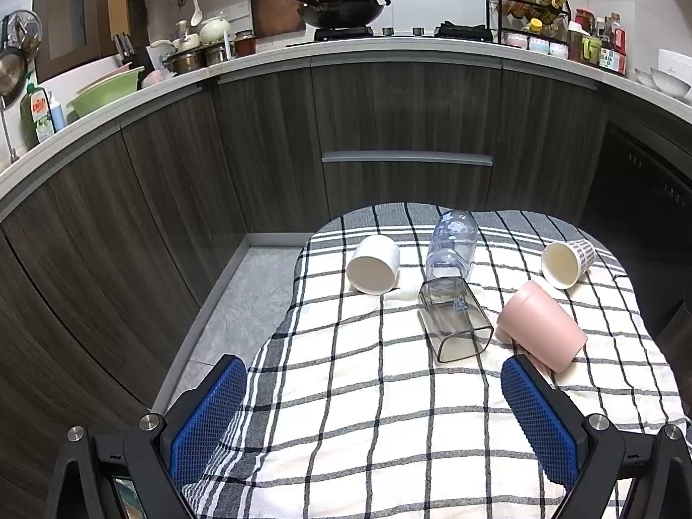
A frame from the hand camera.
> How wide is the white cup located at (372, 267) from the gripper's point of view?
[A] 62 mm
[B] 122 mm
[A]
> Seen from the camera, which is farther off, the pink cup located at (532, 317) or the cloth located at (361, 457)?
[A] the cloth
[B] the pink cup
[B]
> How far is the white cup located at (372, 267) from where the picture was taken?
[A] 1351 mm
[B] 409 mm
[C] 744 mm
[B]
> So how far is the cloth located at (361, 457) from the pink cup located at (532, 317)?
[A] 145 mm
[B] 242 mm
[B]
